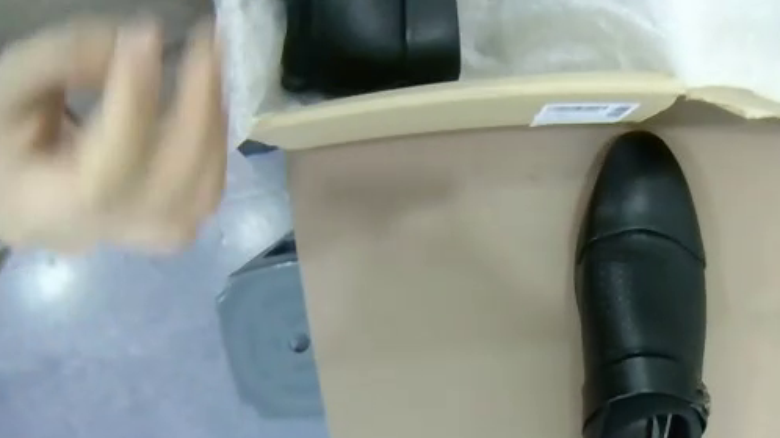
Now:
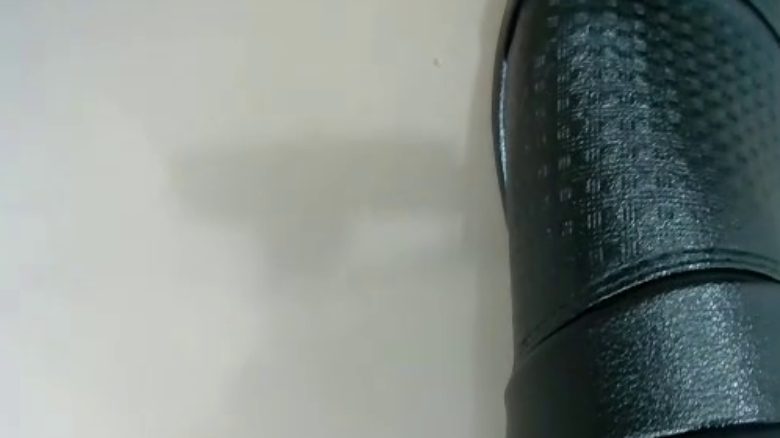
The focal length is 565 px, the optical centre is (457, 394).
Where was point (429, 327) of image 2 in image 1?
[553, 365]
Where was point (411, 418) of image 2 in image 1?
[545, 402]
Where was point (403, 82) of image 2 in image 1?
[542, 268]
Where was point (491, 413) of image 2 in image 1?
[578, 400]
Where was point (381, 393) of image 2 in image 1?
[533, 391]
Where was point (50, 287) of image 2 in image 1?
[385, 345]
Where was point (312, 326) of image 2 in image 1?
[506, 364]
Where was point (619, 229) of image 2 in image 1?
[615, 338]
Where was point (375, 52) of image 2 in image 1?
[530, 255]
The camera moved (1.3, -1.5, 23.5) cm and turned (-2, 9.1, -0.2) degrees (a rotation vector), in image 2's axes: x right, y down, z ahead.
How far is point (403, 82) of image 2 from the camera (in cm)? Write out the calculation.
Same point in image 1: (542, 268)
Lens distortion: too large to triangulate
Estimated depth ~ 13.2 cm
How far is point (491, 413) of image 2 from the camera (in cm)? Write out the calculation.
Same point in image 1: (578, 400)
Lens distortion: small
With the camera's turn undone = (578, 400) rotated by (2, -9.1, 0.2) degrees = (487, 381)
Parallax in y = 381 - 413 = -32 px
Pixels from centre = 381 - 394 = -13 px
Depth = (focal length * move down - pixels from centre * move ahead) / parallax = (565 * (-1.5) - (-13) * 23.5) / (-32) = (-847.5 - (-305.5)) / (-32) = -542 / (-32) = 16.9 cm
